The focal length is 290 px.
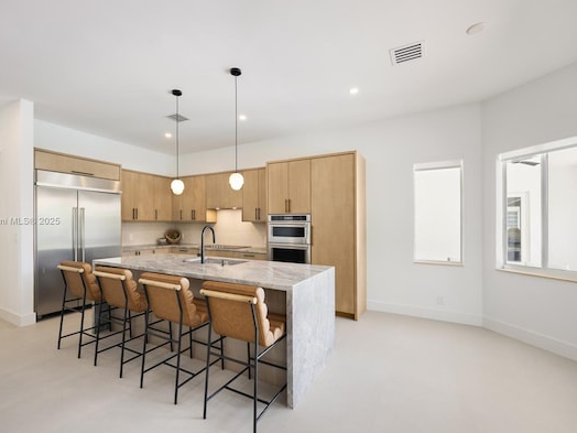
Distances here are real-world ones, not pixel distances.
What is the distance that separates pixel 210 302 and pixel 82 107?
11.7ft

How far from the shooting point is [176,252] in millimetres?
5901

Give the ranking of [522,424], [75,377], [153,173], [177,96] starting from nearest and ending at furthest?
[522,424], [75,377], [177,96], [153,173]

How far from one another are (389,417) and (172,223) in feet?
19.2

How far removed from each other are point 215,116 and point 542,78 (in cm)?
393

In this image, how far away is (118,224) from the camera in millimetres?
4771

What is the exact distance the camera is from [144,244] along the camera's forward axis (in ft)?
19.5

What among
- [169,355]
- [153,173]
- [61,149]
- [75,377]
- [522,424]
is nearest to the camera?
[522,424]

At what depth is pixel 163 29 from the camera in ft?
7.58

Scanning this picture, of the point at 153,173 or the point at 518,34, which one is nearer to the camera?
the point at 518,34

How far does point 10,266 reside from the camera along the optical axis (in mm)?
3720

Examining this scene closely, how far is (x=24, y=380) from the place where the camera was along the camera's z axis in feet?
7.55

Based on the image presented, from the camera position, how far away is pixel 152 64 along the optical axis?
281cm

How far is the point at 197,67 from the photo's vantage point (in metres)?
2.90

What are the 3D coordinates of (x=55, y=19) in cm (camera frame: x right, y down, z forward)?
(-182, -153, 215)

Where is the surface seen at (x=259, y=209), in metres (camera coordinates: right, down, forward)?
(-0.55, -0.12, 5.21)

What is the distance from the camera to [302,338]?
2235mm

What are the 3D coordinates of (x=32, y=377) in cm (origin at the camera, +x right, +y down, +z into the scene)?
(-225, 141, 235)

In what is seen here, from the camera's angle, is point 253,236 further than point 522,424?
Yes

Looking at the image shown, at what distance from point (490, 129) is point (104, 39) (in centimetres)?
441

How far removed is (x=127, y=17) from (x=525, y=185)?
4552 millimetres

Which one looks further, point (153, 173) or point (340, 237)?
point (153, 173)

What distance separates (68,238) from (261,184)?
10.3ft
